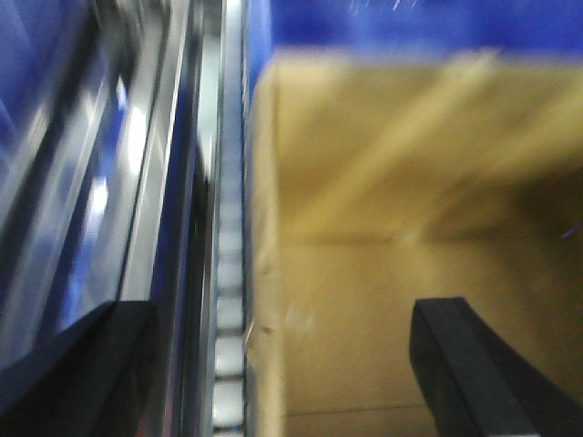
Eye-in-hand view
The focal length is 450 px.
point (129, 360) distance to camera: 95 mm
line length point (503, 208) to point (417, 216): 80 mm
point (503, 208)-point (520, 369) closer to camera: point (520, 369)
